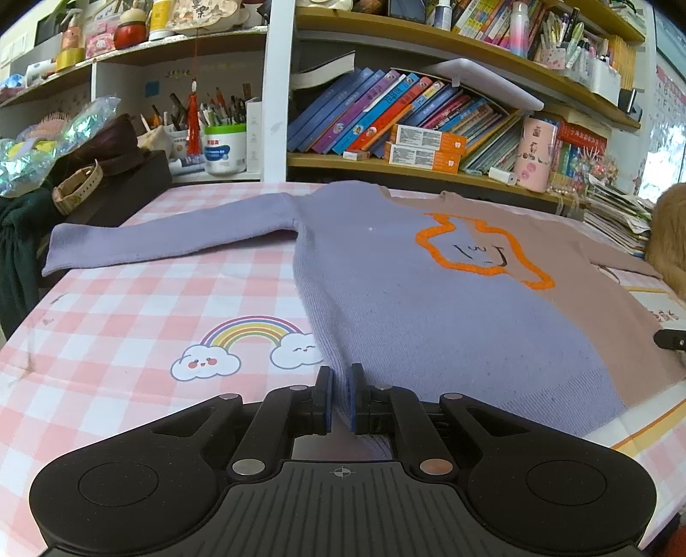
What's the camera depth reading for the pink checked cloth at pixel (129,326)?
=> Around 188 millimetres.
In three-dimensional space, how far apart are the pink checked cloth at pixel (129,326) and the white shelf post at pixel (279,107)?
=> 427 millimetres
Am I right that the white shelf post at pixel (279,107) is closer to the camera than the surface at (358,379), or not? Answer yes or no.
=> no
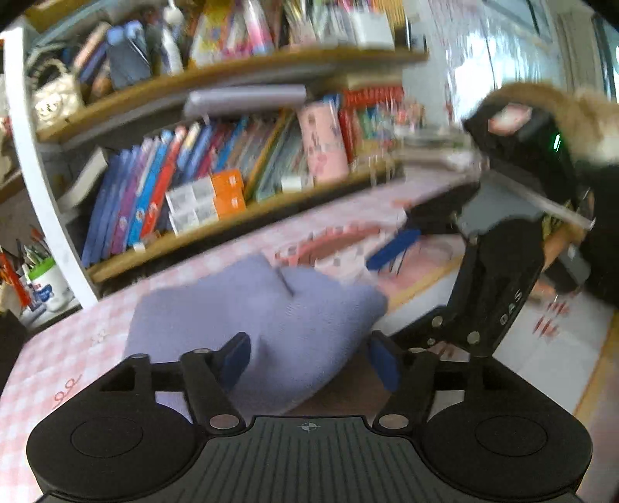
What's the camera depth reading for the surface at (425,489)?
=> Around 36 millimetres.
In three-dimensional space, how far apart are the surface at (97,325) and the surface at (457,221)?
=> 477 millimetres
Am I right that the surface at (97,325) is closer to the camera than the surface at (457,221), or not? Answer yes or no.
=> no
